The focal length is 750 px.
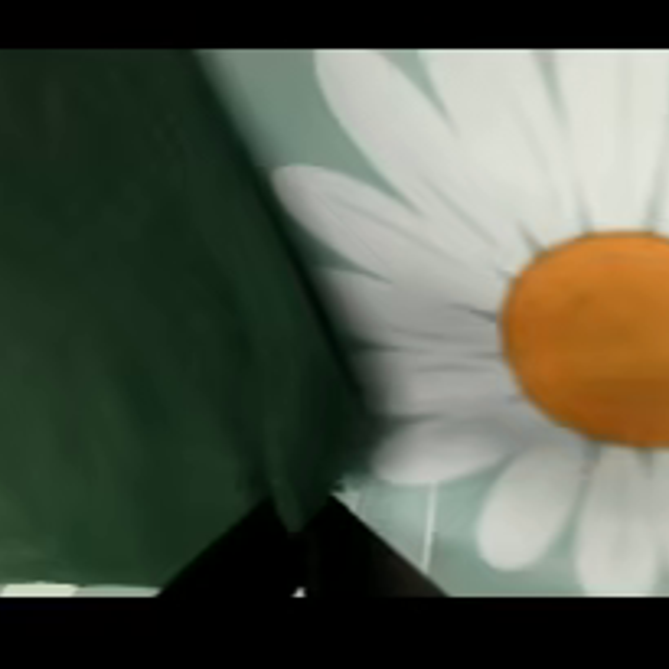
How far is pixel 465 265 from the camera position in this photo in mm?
123

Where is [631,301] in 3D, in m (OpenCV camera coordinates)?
(0.044, -0.005, 0.113)

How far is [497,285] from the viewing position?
0.403ft

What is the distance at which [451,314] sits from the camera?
13.0 centimetres

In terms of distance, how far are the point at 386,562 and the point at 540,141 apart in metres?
0.081

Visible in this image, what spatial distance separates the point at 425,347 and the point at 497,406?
0.056ft

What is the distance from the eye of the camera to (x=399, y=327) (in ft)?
0.447

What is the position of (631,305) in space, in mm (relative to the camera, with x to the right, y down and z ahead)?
(44, -4, 113)

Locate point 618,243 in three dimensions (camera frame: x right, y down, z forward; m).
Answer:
(0.041, -0.013, 0.111)

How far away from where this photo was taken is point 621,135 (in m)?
0.103

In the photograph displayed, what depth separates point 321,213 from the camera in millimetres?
130

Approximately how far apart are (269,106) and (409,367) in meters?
0.053

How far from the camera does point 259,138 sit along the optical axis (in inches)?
5.01

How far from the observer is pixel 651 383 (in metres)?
0.119

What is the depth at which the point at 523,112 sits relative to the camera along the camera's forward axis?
106 mm

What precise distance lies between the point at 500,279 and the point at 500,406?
0.089 feet
